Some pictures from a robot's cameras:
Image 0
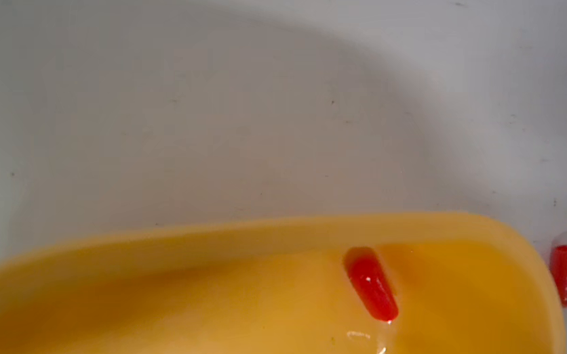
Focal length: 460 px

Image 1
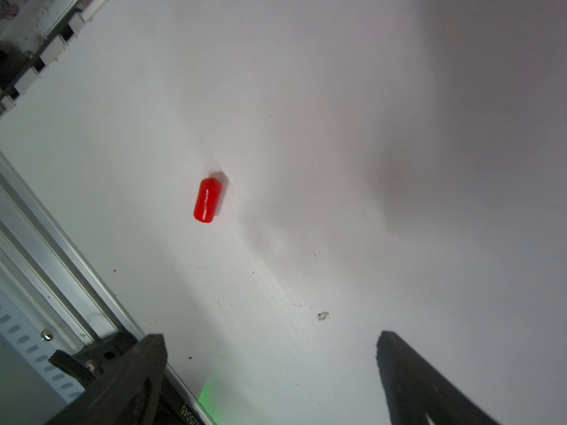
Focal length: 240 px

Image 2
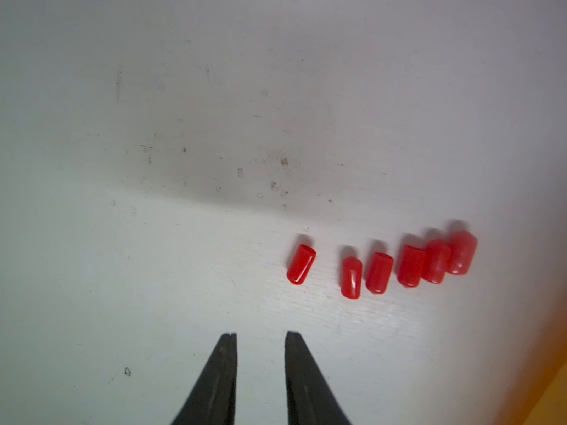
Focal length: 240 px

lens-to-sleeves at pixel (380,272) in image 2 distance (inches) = 6
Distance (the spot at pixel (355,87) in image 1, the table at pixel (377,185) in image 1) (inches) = 2
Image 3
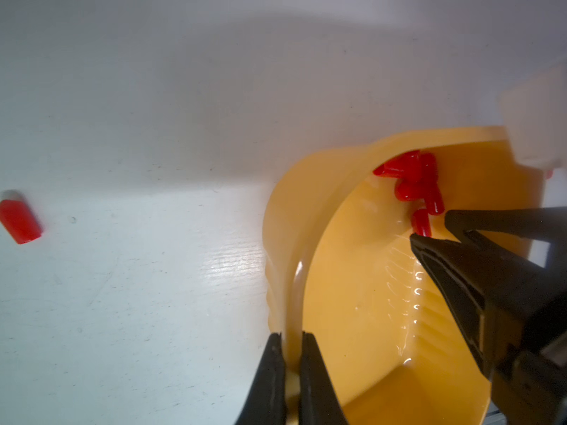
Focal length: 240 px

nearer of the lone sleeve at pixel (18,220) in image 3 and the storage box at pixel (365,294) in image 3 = lone sleeve
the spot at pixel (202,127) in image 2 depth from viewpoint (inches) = 5
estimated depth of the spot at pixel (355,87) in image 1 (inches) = 4
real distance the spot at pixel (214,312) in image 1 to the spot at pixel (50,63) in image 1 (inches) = 7
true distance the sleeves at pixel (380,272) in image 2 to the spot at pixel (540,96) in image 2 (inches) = 5
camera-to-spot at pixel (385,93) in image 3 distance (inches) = 6
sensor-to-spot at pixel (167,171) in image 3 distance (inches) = 6
